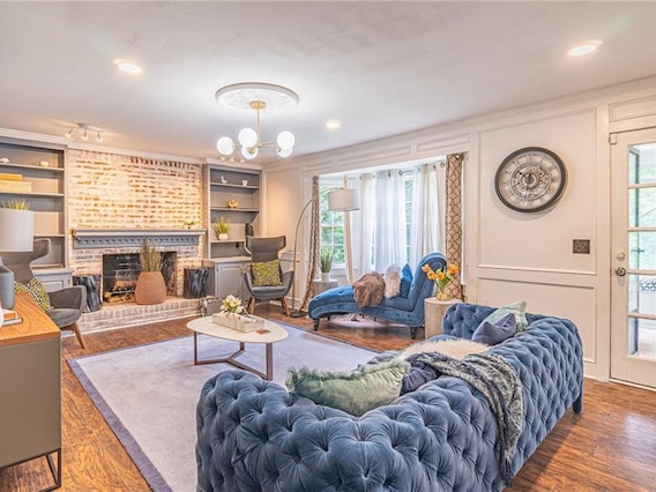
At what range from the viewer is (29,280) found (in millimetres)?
4090

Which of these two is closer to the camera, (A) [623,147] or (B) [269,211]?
(A) [623,147]

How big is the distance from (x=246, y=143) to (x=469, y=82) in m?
1.89

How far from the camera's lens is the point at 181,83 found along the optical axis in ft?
10.2

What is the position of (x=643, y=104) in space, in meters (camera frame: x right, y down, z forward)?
(2.55, -1.14, 3.19)

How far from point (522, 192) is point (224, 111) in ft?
9.96

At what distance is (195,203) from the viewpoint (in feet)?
21.4

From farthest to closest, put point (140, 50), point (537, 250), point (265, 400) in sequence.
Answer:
point (537, 250) > point (140, 50) > point (265, 400)

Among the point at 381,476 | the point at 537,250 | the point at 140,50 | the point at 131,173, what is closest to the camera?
the point at 381,476

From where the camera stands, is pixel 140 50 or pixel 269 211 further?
pixel 269 211

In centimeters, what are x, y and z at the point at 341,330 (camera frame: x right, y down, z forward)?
(17, 110, 508)

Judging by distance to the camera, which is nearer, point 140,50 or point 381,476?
point 381,476

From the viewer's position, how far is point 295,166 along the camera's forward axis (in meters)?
6.49

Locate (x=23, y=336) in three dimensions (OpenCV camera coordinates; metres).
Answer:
(-1.46, 0.44, 1.85)

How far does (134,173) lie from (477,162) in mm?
4779

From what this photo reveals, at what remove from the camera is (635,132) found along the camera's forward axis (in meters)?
3.23

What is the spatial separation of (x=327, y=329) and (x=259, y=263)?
1.58m

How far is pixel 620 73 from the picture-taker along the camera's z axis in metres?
3.03

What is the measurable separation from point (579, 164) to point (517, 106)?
793 mm

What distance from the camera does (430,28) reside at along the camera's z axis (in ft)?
7.62

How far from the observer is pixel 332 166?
5.88 m

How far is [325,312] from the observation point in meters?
5.09

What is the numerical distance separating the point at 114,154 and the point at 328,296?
3.69 m
